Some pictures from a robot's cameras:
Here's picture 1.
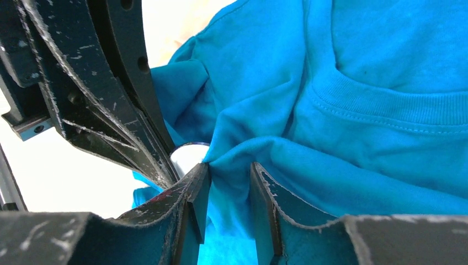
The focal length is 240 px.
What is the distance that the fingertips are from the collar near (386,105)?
About 96 millimetres.

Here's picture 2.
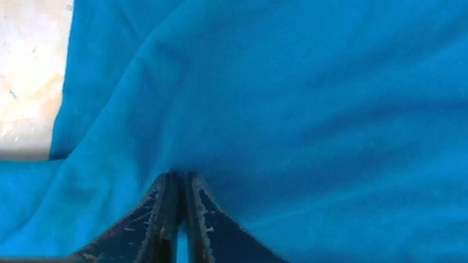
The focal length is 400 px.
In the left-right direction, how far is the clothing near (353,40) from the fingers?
Right: 58 millimetres.

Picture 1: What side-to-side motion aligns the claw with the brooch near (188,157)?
Left: 25 millimetres.

